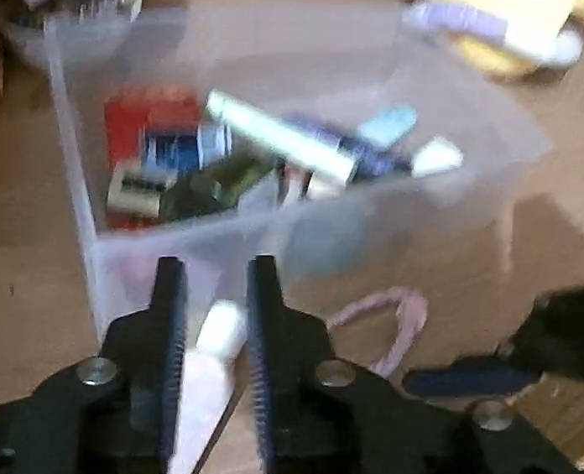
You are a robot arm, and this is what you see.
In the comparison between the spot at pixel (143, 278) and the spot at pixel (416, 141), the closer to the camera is the spot at pixel (143, 278).
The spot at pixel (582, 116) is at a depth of 0.459 metres.
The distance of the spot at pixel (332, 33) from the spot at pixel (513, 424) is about 0.317 metres.
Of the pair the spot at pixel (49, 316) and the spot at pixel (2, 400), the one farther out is the spot at pixel (49, 316).
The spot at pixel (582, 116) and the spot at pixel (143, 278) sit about 0.464 metres from each other.
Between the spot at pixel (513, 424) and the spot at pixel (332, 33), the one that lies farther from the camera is the spot at pixel (332, 33).
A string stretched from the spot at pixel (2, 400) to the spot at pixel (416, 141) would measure 0.314 metres.
